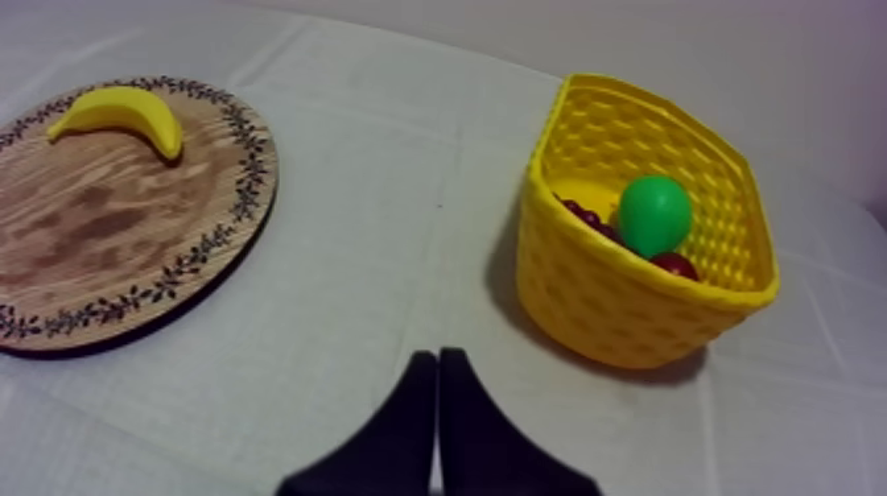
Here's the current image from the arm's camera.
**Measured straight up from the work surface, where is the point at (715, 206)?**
5.3 centimeters.

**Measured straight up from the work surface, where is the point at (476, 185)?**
0.0 centimeters.

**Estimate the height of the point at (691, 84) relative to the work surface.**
5.0 centimeters.

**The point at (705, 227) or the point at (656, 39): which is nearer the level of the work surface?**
The point at (705, 227).

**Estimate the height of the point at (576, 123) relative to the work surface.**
6.1 centimeters.

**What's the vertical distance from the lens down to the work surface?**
26.2 centimeters.

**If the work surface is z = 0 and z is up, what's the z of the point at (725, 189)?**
7.0 centimeters.

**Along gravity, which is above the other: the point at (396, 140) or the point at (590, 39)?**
The point at (590, 39).

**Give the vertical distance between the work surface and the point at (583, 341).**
2.1 centimeters.

